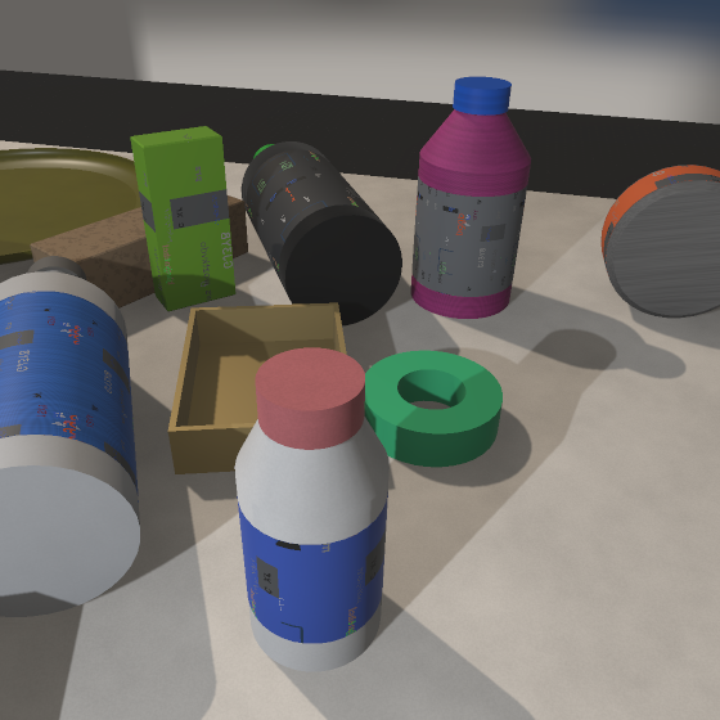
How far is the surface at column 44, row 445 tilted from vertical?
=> 72°
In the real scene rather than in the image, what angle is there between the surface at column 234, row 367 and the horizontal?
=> 0°
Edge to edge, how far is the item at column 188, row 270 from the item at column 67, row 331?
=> 0.041 m
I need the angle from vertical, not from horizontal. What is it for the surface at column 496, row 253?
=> 0°
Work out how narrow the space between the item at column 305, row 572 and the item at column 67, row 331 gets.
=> 0.037 m
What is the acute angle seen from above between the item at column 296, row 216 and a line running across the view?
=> 72°
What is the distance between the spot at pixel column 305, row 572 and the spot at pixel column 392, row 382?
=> 0.143 m
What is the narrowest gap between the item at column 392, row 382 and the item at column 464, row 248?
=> 0.068 m
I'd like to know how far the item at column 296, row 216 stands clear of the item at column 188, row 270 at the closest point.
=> 0.020 m
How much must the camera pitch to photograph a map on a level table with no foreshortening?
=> 56°
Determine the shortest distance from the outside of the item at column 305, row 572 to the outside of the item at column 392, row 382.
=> 0.063 m
